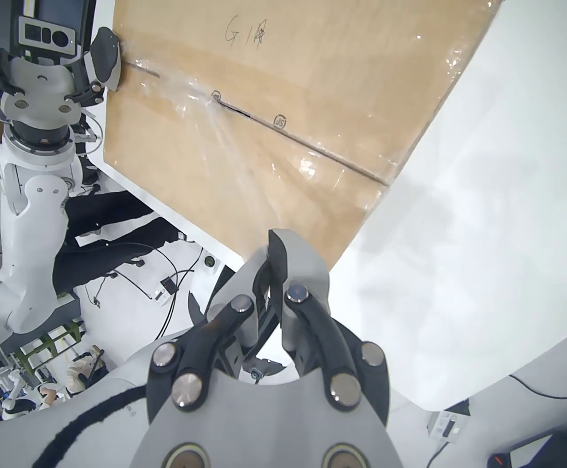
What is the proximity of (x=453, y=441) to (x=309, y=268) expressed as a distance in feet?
5.46

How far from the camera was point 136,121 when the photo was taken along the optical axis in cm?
22.4

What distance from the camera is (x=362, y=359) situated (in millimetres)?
66

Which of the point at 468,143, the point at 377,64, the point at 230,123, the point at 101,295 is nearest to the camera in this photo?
the point at 377,64

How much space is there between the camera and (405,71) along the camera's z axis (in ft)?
0.41

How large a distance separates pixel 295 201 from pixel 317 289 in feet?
0.33

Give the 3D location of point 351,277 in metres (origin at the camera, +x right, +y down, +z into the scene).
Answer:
(0.118, 0.078, 0.354)

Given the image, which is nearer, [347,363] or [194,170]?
[347,363]

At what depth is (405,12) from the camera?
0.12m

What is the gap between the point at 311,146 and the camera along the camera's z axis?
15.9 cm

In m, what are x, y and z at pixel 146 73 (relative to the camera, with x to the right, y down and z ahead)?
(-0.132, -0.157, 0.201)

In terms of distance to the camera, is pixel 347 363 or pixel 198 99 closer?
pixel 347 363

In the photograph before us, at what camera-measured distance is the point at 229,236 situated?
0.22 m

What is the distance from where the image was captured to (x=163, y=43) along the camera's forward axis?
7.25 inches

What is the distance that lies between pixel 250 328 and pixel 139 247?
103.9cm

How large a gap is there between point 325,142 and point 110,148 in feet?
0.87

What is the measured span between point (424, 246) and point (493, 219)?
85mm

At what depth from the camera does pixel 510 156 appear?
0.23 m

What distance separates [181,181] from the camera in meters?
0.22

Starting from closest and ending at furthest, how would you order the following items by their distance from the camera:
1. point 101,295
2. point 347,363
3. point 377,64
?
point 347,363 → point 377,64 → point 101,295

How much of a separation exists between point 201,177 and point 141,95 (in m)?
0.11

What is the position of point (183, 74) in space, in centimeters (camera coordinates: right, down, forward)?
(-8.6, -14.1, 18.5)

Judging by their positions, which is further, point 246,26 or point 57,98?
point 57,98
